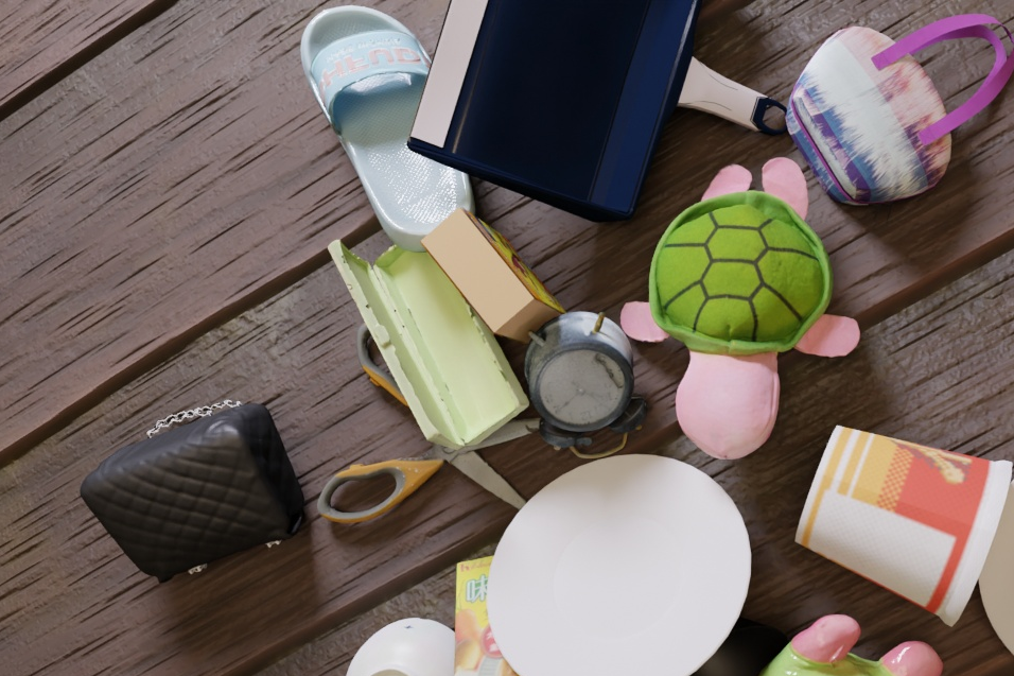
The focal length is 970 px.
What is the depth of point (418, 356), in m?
0.743
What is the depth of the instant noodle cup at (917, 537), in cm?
71.4
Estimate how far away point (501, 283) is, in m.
0.744
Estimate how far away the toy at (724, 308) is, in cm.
75.1
